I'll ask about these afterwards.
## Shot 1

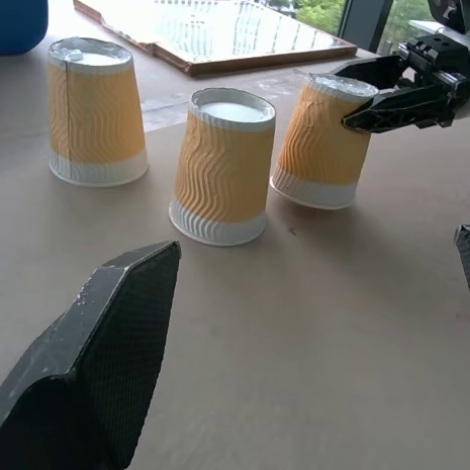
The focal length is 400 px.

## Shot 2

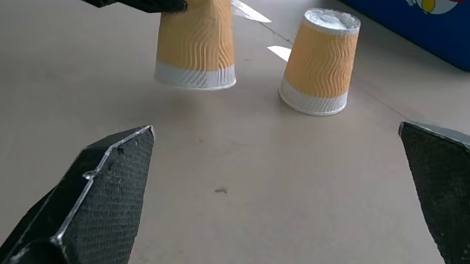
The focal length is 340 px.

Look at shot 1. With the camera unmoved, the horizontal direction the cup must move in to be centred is right.
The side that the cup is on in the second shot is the right.
